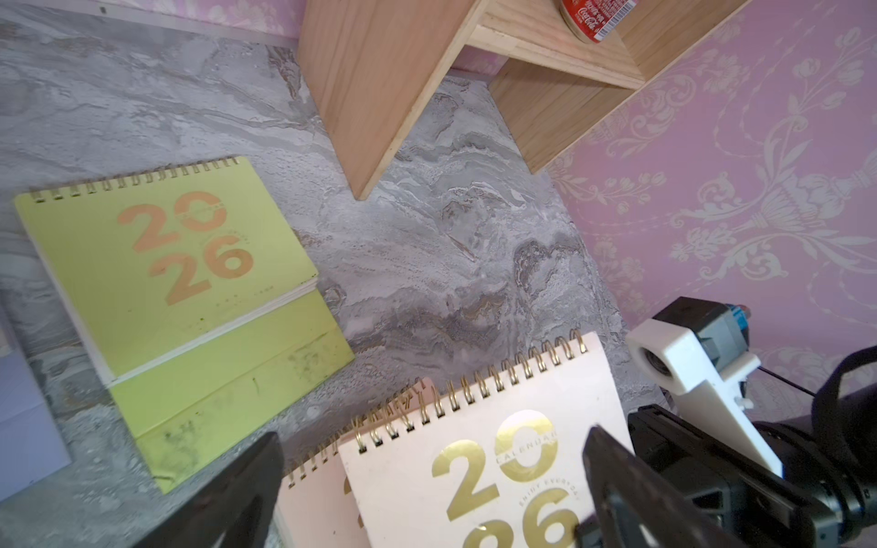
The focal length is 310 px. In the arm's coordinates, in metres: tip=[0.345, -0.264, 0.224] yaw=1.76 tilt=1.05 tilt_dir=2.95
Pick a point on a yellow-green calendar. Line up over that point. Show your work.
Yellow-green calendar: at (181, 269)
Going straight down, the gripper lands at: (353, 440)
Gap right in the picture ≈ -0.112 m
Gap up in the picture ≈ 0.112 m
Picture right, in the arm's axes = (cos(yaw), sin(yaw)) = (cos(1.76), sin(1.76)) = (-0.188, 0.982)
Picture up, in the arm's axes = (-sin(yaw), cos(yaw)) = (-0.982, -0.188)
Move = gap right · picture right + gap up · picture up = -0.112 · (-0.188, 0.982) + 0.112 · (-0.982, -0.188) = (-0.089, -0.131) m
New position = tip + move = (0.345, -0.264) + (-0.089, -0.131) = (0.256, -0.395) m
Length of the move = √((-0.089)² + (-0.131)²) = 0.158 m
Lined up before moving (within 0.02 m)? 0.158 ≥ 0.02, so no
